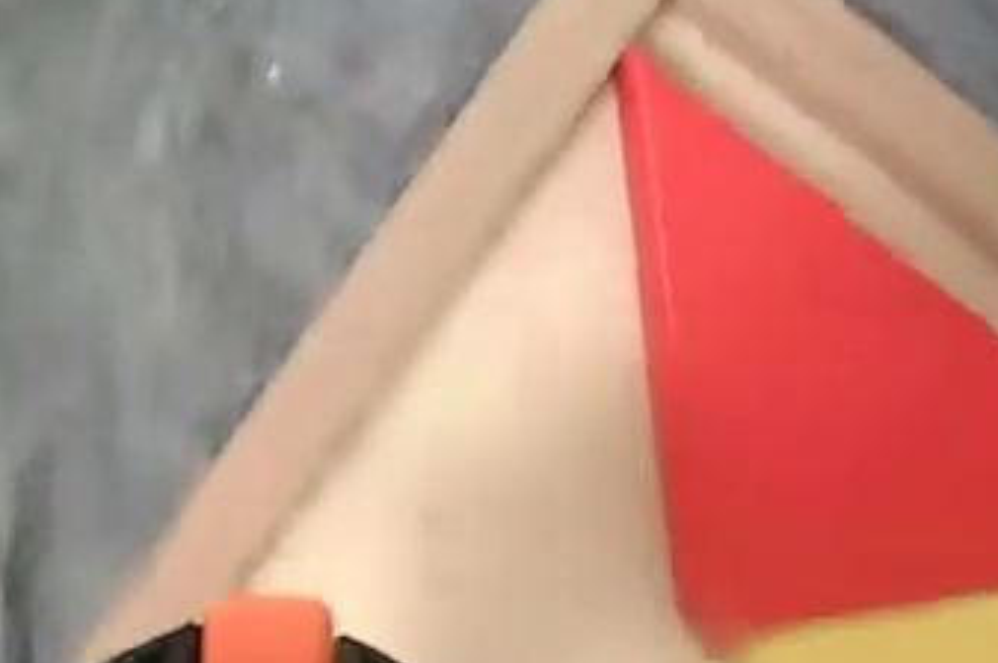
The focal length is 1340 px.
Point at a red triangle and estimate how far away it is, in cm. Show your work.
Position in the image: (857, 404)
Edges: (693, 614), (943, 292)
Span in pixels = √((943 − 693)² + (614 − 292)²) = 408 px
Physical span ≈ 4.7 cm
Depth = focal length × physical span ÷ span in pixels = 1340 × 4.7 ÷ 408 = 15.4 cm
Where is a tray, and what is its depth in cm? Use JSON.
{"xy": [374, 294], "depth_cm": 15.7}
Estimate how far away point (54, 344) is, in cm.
16.5
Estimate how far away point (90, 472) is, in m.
0.167
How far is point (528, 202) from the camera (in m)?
0.159
